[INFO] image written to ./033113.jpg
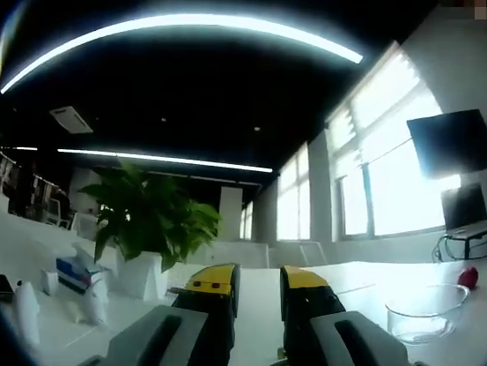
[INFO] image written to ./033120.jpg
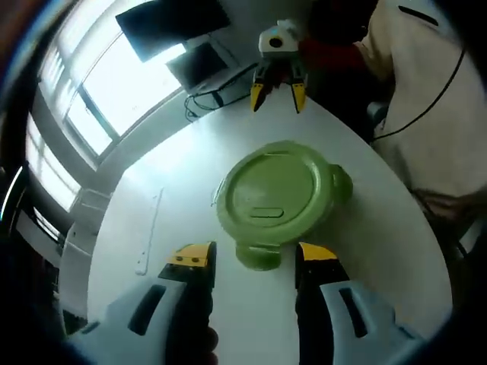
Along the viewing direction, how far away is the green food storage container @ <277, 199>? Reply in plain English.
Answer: Measured from the camera, the green food storage container @ <277, 199> is 0.7 ft away.
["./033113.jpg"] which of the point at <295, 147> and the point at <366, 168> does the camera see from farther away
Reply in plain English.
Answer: When the point at <295, 147> and the point at <366, 168> are compared by camera distance, the farther is the point at <295, 147>.
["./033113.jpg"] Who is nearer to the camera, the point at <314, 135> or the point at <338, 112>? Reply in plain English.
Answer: Of the point at <314, 135> and the point at <338, 112>, nearest the camera position is the point at <338, 112>.
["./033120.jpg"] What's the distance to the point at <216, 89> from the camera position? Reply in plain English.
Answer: Along the camera's viewing axis, the point at <216, 89> is 2.1 ft out.
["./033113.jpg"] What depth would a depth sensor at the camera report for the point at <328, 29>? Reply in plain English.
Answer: As far as I can tell, the point at <328, 29> is 4.4 ft from the camera.
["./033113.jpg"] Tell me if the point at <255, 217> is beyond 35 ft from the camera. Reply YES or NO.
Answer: NO.
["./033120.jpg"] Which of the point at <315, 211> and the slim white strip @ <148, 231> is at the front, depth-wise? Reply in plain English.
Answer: Between the point at <315, 211> and the slim white strip @ <148, 231>, the one that comes first in depth is the point at <315, 211>.
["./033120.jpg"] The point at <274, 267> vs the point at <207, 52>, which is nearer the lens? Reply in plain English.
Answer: The point at <274, 267> and the point at <207, 52> differ in depth, and the closer of them is the point at <274, 267>.
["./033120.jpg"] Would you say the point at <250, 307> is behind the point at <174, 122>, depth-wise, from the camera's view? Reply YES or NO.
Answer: NO.
